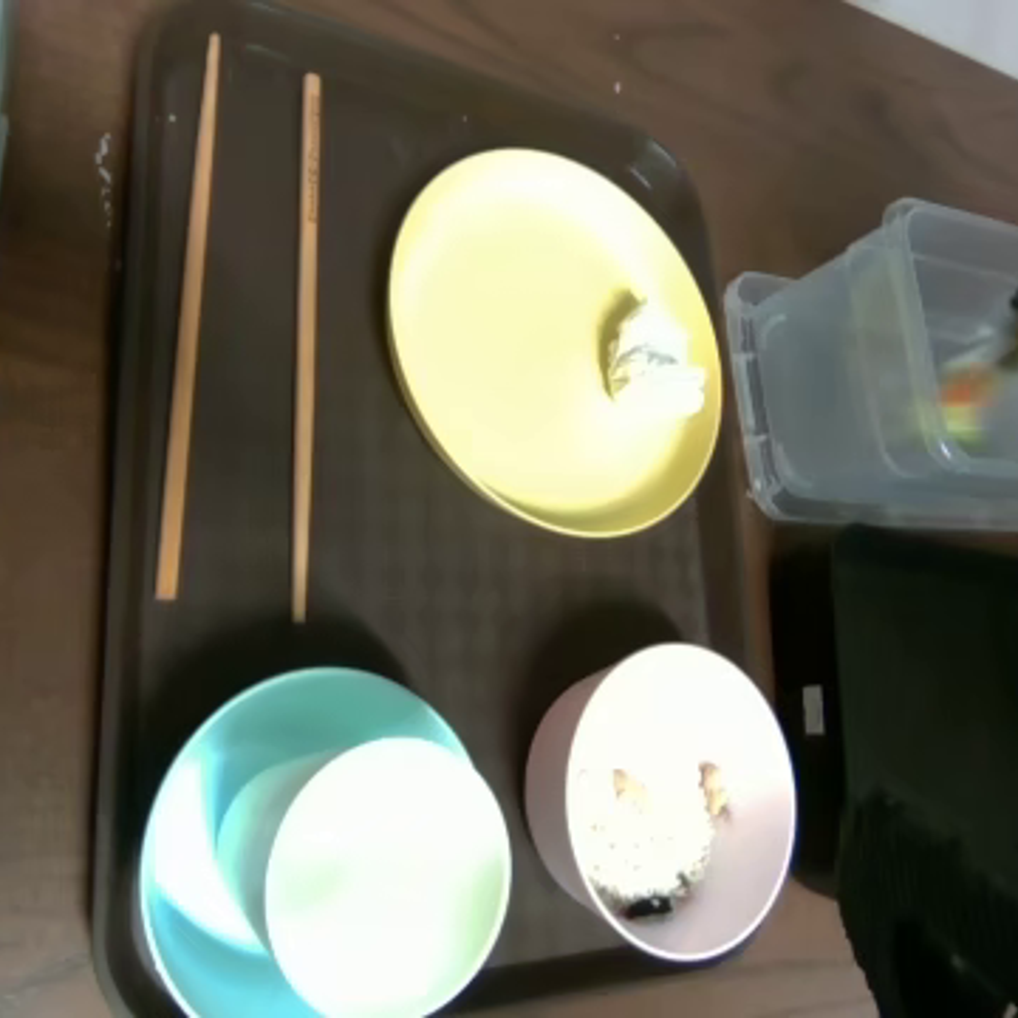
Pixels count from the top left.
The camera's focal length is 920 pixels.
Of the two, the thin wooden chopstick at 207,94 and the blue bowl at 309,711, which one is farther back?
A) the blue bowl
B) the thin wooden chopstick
B) the thin wooden chopstick

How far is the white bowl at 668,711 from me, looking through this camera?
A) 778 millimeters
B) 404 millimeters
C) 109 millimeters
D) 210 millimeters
B) 404 millimeters

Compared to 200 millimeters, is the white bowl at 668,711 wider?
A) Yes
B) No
B) No

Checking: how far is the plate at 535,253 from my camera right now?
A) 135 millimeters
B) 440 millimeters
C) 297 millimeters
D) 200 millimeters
B) 440 millimeters

